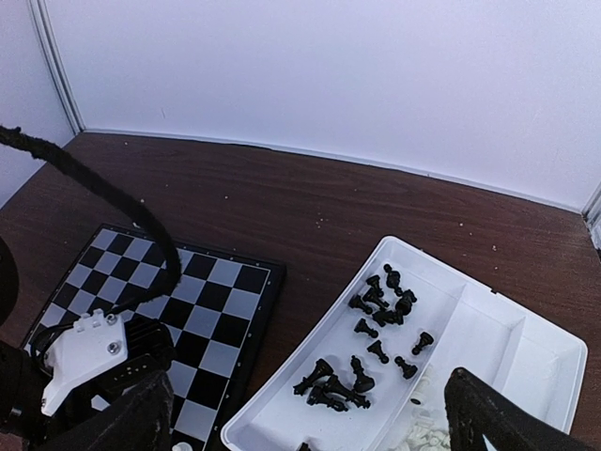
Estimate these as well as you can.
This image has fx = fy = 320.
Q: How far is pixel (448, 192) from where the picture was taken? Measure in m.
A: 0.47
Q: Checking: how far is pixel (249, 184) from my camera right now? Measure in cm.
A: 47
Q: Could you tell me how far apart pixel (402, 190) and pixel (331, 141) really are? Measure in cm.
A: 15
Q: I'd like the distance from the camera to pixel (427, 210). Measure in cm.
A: 44
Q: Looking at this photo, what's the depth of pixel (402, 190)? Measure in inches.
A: 18
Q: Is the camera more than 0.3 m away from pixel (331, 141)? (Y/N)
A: Y
